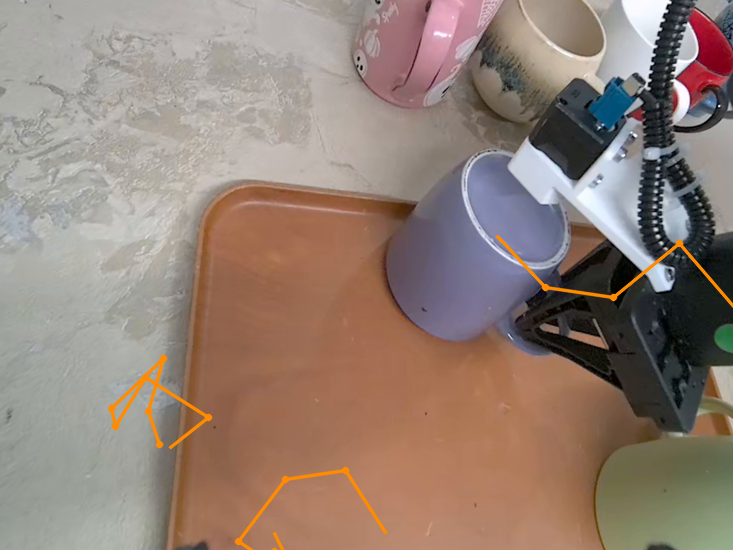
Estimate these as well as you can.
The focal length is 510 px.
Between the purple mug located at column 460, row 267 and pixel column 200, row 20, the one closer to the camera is the purple mug located at column 460, row 267.
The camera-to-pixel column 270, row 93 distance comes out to 37.0 centimetres.
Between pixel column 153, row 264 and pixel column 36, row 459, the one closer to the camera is pixel column 36, row 459.
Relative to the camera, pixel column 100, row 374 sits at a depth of 27.6 centimetres.
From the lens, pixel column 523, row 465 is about 31.7 centimetres away.
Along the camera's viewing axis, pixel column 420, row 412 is 31.1 centimetres out.
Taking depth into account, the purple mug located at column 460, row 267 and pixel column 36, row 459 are 21.5 centimetres apart.
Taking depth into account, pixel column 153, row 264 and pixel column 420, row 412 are 17.1 centimetres apart.
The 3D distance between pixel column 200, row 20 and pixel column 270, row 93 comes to 7.3 centimetres.
